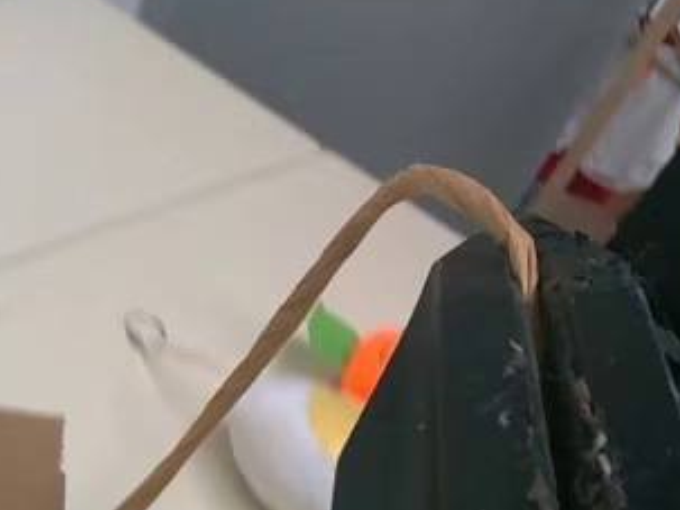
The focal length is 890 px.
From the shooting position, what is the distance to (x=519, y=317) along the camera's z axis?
72mm

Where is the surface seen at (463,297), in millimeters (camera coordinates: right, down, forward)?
(10, 4, 75)

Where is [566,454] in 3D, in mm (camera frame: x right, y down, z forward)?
(16, 14, 63)

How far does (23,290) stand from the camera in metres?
0.390

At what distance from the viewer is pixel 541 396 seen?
0.070 meters

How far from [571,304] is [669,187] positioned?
3.053 ft

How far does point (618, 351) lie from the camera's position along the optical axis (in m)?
0.068

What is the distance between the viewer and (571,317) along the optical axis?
7.2 cm

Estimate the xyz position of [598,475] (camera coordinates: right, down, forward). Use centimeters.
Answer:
(1.7, 1.5, 5.9)

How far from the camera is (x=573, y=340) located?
0.069 m

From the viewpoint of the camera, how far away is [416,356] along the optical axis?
0.073 m

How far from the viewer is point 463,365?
68 mm

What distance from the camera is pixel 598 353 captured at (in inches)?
2.66
